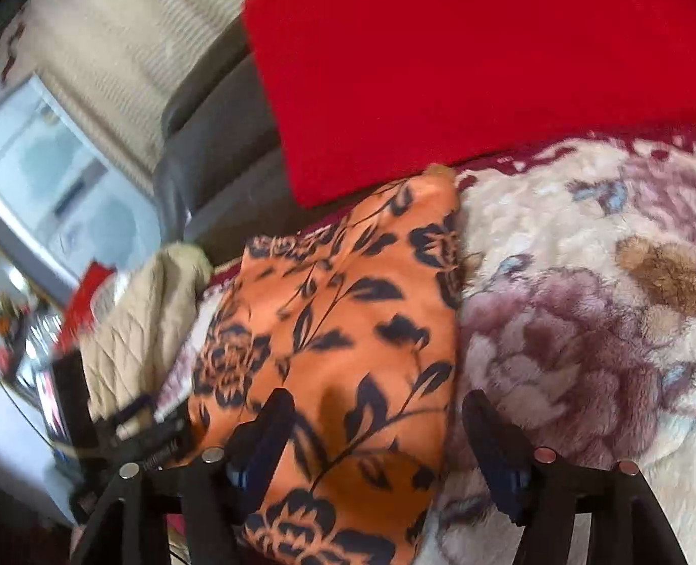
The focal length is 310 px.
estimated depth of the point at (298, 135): 14.0 inches
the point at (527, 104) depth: 8.6 inches
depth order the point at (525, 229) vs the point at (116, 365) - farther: the point at (116, 365)
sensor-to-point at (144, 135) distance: 30.9 inches
